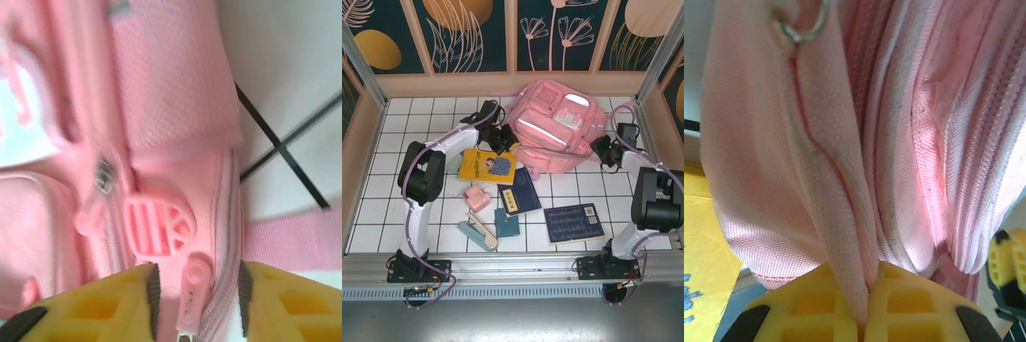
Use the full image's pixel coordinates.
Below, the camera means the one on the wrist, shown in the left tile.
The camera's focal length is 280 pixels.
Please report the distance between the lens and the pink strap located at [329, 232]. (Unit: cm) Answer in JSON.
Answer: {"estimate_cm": 12.0}
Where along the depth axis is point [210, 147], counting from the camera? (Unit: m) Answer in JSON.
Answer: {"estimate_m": 0.116}
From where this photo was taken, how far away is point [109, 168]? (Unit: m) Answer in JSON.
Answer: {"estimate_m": 0.140}
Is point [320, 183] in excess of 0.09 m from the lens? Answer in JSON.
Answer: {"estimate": true}
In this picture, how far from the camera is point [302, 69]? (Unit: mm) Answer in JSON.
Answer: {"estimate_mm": 123}
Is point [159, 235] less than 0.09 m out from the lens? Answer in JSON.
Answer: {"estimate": false}
